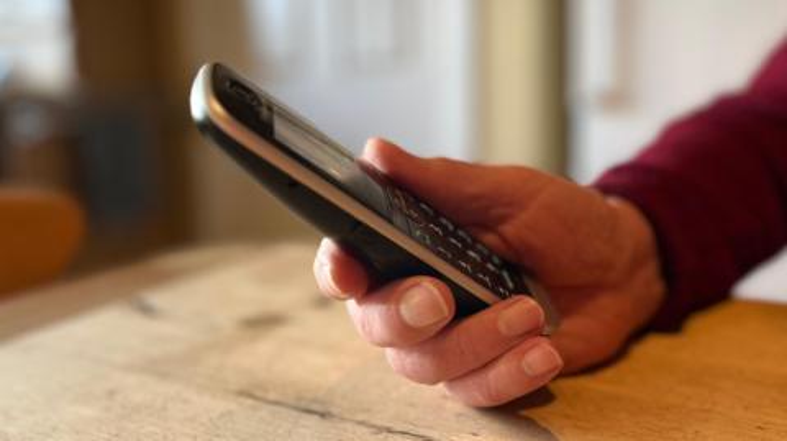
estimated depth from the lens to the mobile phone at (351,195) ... 27 centimeters
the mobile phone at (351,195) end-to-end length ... 11 centimeters
